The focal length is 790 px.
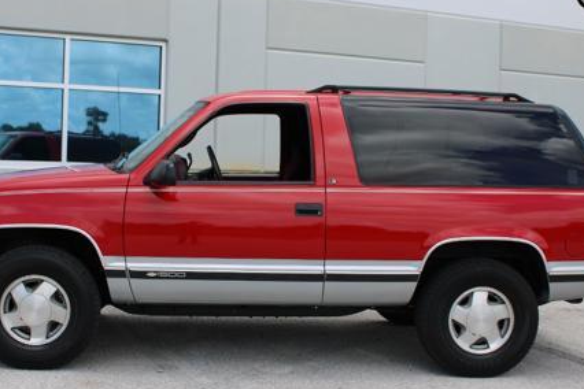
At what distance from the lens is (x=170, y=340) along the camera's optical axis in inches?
248

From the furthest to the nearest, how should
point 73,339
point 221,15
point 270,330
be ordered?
1. point 221,15
2. point 270,330
3. point 73,339

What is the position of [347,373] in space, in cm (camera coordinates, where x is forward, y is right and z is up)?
(560, 39, -126)

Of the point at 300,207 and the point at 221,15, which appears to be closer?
the point at 300,207

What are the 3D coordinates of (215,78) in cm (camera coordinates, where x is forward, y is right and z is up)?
(1253, -121, 184)

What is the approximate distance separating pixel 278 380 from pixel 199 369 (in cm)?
58

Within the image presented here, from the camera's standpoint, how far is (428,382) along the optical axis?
545 cm

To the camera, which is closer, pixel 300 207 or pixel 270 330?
pixel 300 207

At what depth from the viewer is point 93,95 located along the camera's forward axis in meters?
12.0

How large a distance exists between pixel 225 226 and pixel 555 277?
2332 millimetres

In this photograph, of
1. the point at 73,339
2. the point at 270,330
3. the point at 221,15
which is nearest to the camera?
the point at 73,339

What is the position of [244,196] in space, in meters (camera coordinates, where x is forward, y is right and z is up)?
(5.35, -0.32, -0.01)

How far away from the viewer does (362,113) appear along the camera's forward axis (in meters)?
5.64

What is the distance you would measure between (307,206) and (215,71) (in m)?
7.56

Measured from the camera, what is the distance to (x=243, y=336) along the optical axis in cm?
652

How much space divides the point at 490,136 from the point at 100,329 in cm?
346

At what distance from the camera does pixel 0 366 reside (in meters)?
5.35

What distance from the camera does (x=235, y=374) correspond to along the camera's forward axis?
5.43m

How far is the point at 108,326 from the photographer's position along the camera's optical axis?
666cm

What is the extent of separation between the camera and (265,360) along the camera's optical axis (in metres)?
5.81

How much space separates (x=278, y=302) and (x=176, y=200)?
3.28 feet

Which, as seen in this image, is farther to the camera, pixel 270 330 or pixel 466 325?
pixel 270 330

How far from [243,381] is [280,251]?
0.90 m
